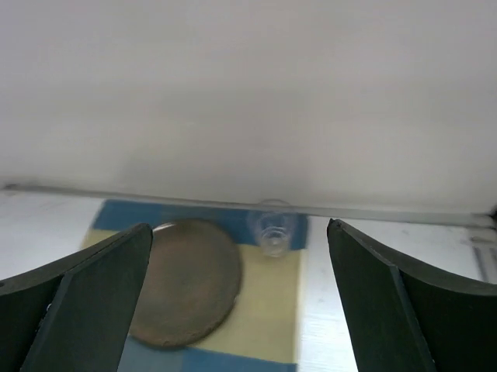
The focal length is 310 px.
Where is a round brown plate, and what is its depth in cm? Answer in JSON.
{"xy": [190, 290], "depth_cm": 55.0}
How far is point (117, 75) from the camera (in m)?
0.457
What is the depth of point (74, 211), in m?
0.705
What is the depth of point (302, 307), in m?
0.517
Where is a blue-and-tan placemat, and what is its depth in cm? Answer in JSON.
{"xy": [256, 339], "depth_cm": 49.4}
